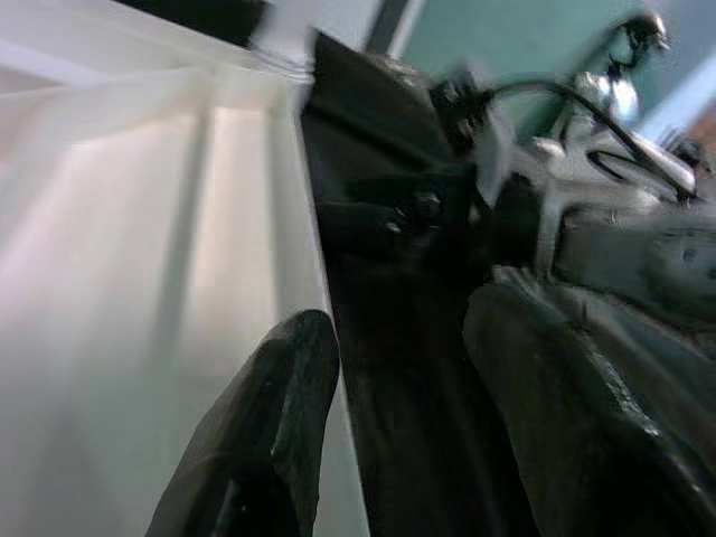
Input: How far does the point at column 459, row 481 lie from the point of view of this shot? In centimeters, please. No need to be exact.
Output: That's 17 cm.
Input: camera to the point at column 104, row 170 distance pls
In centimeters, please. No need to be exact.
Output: About 19 cm from the camera.
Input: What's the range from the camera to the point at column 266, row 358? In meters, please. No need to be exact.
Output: Somewhere near 0.07 m.
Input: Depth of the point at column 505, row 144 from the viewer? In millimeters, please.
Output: It's about 231 mm away.
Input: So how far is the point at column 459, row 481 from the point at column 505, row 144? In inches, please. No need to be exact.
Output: Approximately 6 in.
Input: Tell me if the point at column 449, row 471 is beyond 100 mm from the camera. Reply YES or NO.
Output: YES.
